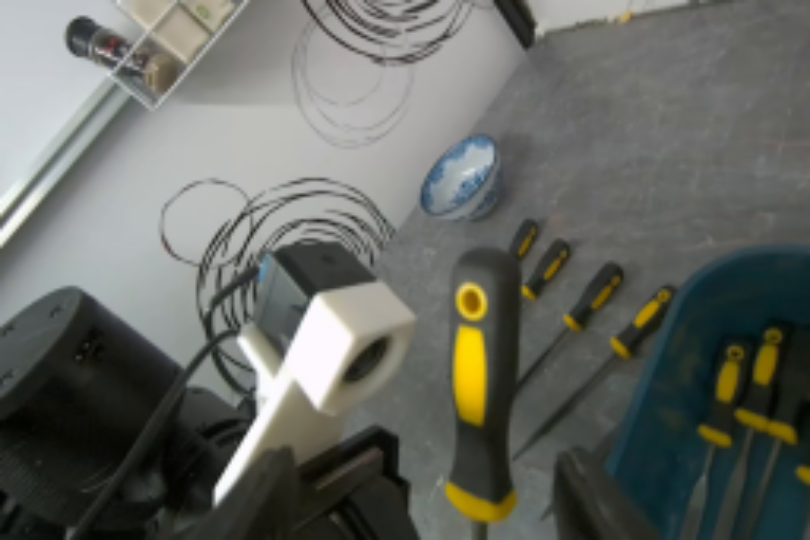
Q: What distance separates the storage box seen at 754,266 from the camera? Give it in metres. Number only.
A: 0.247
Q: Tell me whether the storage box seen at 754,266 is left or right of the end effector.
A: right
